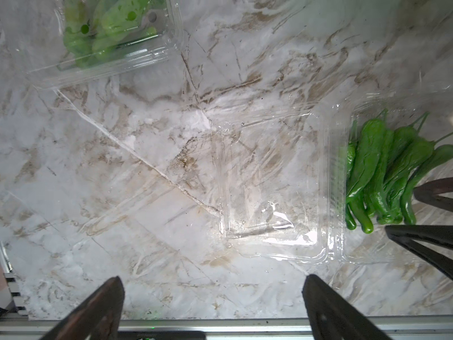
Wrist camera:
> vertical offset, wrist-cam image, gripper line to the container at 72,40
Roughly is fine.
116 mm up
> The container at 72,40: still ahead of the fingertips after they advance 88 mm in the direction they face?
yep
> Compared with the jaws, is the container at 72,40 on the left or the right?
left
